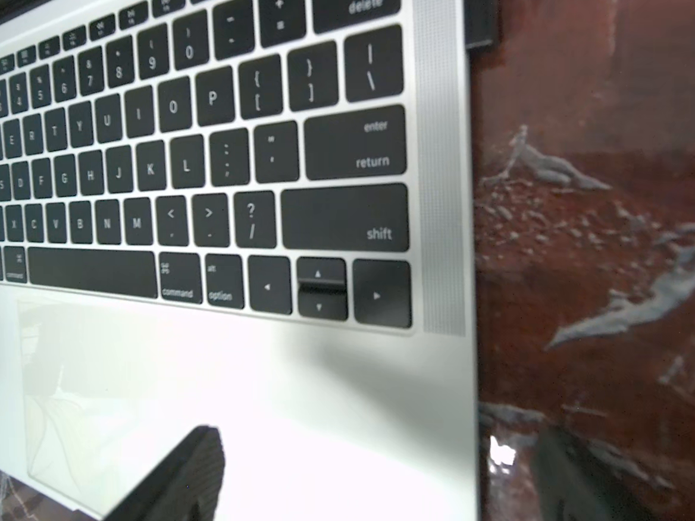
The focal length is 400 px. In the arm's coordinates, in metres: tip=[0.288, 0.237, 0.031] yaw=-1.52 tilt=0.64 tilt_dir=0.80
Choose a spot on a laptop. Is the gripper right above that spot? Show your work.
Laptop: at (340, 379)
Spot straight below the gripper: (399, 422)
Offset right in the image ≈ -0.018 m
Offset up in the image ≈ 0.007 m
Image right, in the arm's axes = (cos(yaw), sin(yaw)) = (cos(-1.52), sin(-1.52)) = (0.051, -0.999)
Image up, in the arm's axes = (-sin(yaw), cos(yaw)) = (0.999, 0.051)
Move = offset right × image right + offset up × image up = -0.018 × (0.051, -0.999) + 0.007 × (0.999, 0.051) = (0.006, 0.018) m
Target = tip + move = (0.288, 0.237) + (0.006, 0.018) = (0.294, 0.255) m
Length of the move = √(0.006² + 0.018²) = 0.019 m
Lined up (within 0.02 m)? 0.019 < 0.02, so yes
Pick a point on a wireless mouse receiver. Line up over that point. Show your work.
Wireless mouse receiver: at (481, 18)
Spot straight below the gripper: (399, 422)
Offset right in the image ≈ 0.021 m
Offset up in the image ≈ 0.094 m
Image right, in the arm's axes = (cos(yaw), sin(yaw)) = (cos(-1.52), sin(-1.52)) = (0.051, -0.999)
Image up, in the arm's axes = (-sin(yaw), cos(yaw)) = (0.999, 0.051)
Move = offset right × image right + offset up × image up = 0.021 × (0.051, -0.999) + 0.094 × (0.999, 0.051) = (0.095, -0.016) m
Target = tip + move = (0.288, 0.237) + (0.095, -0.016) = (0.383, 0.221) m
Length of the move = √(0.095² + (-0.016)²) = 0.096 m
Lined up before moving (within 0.02 m)? 0.096 ≥ 0.02, so no
